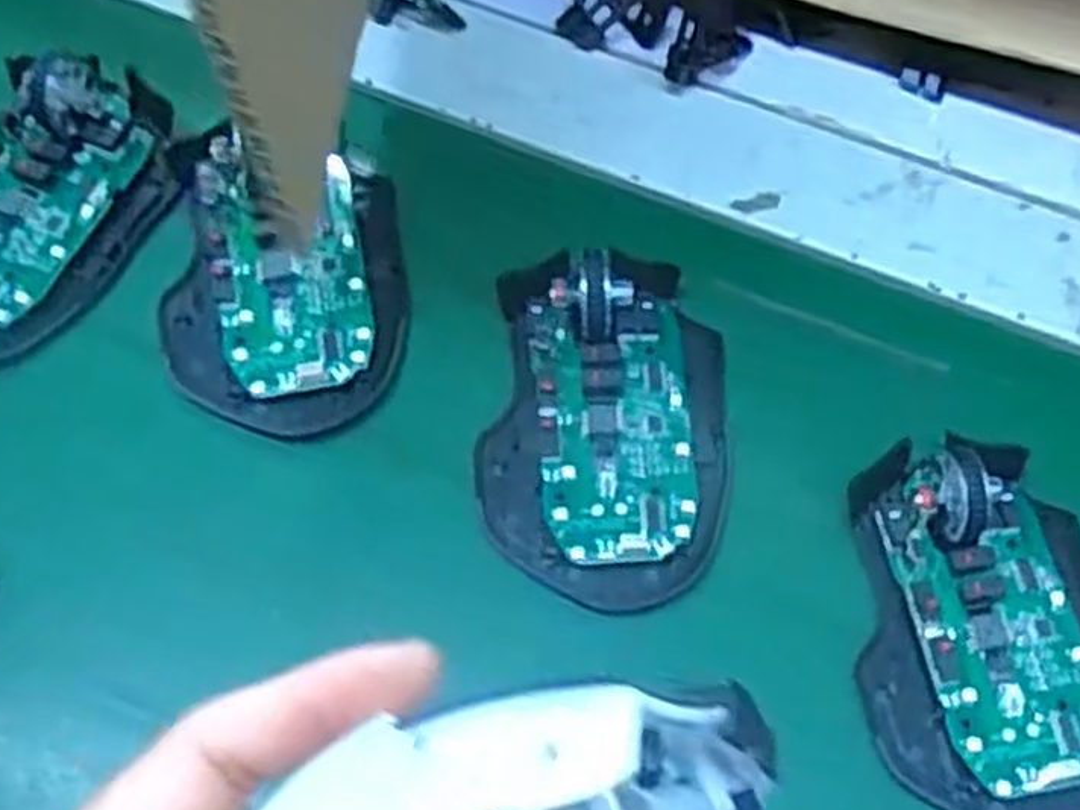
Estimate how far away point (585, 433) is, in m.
0.332
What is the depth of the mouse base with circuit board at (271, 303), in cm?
36.2
